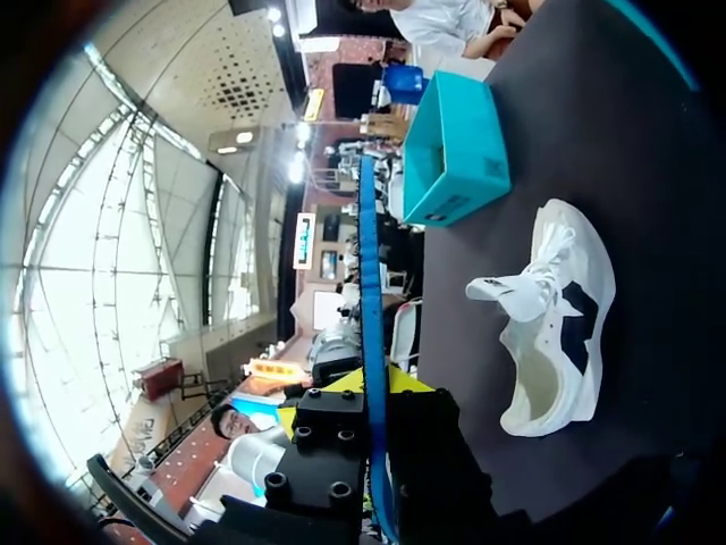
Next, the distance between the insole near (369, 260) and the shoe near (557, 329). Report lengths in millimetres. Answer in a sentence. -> As the crow flies, the insole near (369, 260) to the shoe near (557, 329) is 206 mm.
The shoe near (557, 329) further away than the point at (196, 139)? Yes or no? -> No
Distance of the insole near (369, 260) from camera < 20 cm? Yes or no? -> Yes
